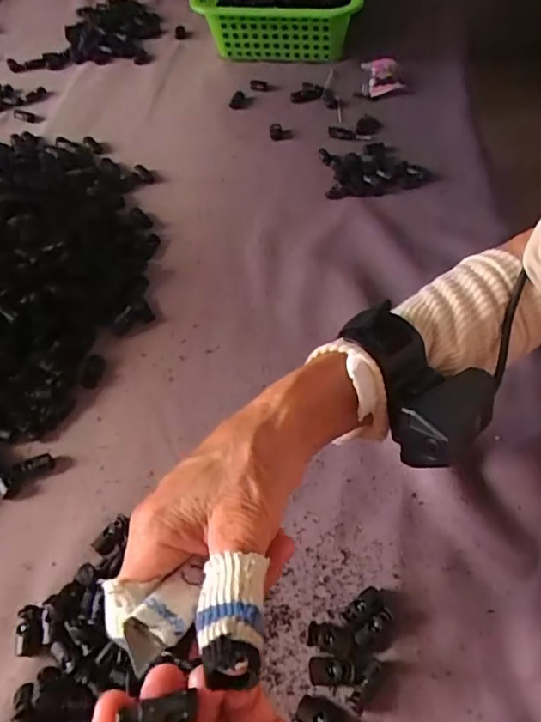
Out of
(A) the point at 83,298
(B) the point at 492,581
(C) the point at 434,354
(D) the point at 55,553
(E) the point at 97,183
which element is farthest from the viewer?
(E) the point at 97,183

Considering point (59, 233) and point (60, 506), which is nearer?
point (60, 506)

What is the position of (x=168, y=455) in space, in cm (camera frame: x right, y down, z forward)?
(-7.6, 7.1, 40.6)

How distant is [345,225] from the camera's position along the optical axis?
1.715 feet

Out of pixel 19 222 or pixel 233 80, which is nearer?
pixel 19 222

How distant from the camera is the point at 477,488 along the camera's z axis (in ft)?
1.17

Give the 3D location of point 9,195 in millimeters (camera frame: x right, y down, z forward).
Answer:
(-237, -152, 489)

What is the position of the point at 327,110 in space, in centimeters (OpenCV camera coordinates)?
(7.1, -31.0, 63.7)

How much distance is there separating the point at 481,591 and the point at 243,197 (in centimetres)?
42.4

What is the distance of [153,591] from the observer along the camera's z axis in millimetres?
220

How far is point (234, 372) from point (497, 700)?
0.28m

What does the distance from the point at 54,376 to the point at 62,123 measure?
402mm

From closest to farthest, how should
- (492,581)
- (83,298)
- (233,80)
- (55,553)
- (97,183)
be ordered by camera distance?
(492,581), (55,553), (83,298), (97,183), (233,80)

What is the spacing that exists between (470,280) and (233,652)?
24.5 cm

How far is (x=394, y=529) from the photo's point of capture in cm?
35.6

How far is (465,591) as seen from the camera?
33.2 centimetres

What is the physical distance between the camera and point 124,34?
2.473 ft

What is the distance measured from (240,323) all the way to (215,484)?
0.26 m

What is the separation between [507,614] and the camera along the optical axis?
1.053 feet

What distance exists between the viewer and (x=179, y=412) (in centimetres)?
42.3

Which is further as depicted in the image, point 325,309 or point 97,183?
point 97,183

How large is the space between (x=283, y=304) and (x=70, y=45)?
1.903 ft

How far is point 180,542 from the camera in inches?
8.81
